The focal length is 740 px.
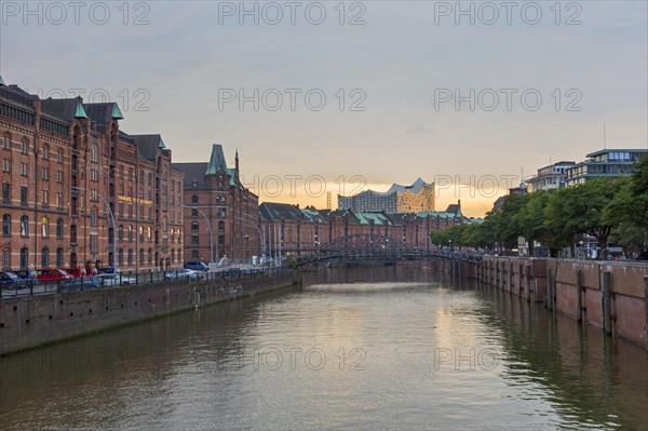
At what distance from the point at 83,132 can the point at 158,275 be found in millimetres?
19651

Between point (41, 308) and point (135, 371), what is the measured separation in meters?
8.98

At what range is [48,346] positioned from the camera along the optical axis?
4406 cm

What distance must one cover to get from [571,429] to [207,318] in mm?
44373

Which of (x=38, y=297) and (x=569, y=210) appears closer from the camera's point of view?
(x=38, y=297)

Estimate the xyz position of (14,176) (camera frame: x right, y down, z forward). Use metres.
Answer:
(-26.56, -3.34, 63.91)

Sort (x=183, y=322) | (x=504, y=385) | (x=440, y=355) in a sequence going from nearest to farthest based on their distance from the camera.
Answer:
(x=504, y=385) < (x=440, y=355) < (x=183, y=322)

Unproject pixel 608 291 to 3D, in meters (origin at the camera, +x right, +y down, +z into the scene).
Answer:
(18.88, 5.01, 49.38)

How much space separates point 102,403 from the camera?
30859mm

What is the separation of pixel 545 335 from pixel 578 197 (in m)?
30.2

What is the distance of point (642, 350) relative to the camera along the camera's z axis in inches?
1649

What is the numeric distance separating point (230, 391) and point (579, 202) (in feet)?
180

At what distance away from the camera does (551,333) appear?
53.1 meters

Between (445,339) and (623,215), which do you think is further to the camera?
(623,215)

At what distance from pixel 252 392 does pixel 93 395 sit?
6.85m

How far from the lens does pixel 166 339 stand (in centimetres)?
5078

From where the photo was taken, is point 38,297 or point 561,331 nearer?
point 38,297

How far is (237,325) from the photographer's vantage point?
196 feet

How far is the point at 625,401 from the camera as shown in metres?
30.6

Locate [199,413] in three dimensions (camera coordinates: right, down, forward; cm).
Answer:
(-491, 777, 2928)

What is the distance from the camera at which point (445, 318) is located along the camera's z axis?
6384cm

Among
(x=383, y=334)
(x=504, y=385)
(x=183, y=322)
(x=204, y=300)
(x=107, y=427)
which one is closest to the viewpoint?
(x=107, y=427)

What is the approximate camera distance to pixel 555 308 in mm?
68875
